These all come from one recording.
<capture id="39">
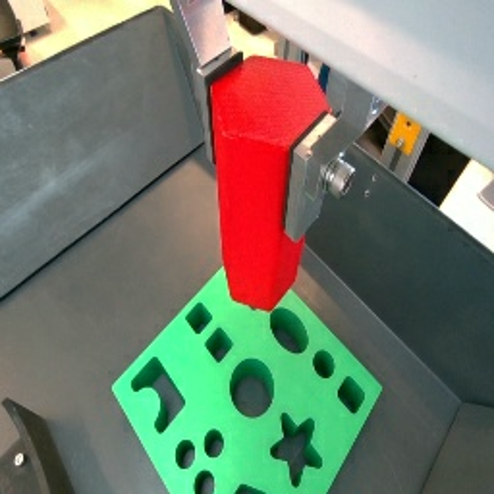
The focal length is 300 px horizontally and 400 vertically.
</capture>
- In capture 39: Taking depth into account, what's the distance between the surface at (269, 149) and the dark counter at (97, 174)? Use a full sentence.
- Between the surface at (269, 149) and the dark counter at (97, 174), the distance is 48.2 centimeters.
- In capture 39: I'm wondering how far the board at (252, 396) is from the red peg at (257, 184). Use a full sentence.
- The direct distance between the red peg at (257, 184) and the board at (252, 396) works out to 31.7 centimeters.
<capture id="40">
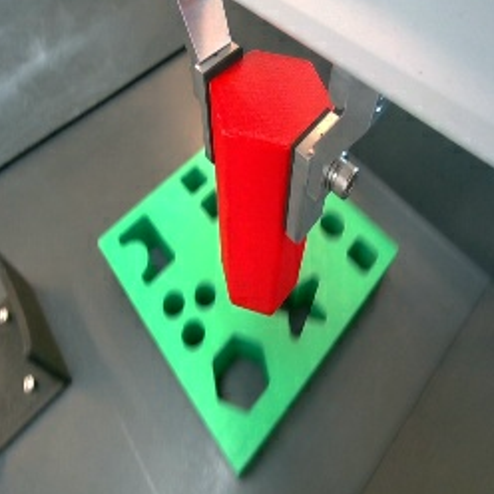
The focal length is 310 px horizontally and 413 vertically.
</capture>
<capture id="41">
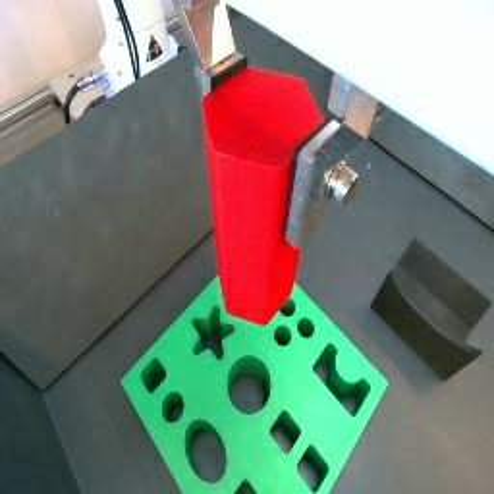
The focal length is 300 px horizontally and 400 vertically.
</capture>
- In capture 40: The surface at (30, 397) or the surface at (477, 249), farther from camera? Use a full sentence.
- From the camera's viewpoint, the farther of the surface at (30, 397) and the surface at (477, 249) is the surface at (477, 249).
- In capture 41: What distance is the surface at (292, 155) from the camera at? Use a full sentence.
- The distance between the lens and the surface at (292, 155) is 11.0 centimeters.
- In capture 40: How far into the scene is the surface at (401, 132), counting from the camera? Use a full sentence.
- The range from the camera to the surface at (401, 132) is 37.8 centimeters.
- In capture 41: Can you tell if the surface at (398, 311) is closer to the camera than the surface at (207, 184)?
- yes
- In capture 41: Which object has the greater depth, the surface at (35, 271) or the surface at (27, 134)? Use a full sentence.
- Comparing the surface at (27, 134) and the surface at (35, 271), the more distant object is the surface at (27, 134).
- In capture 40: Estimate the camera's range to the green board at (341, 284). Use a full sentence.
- Measured from the camera, the green board at (341, 284) is 31.0 centimeters away.
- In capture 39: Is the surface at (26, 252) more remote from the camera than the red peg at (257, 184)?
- yes
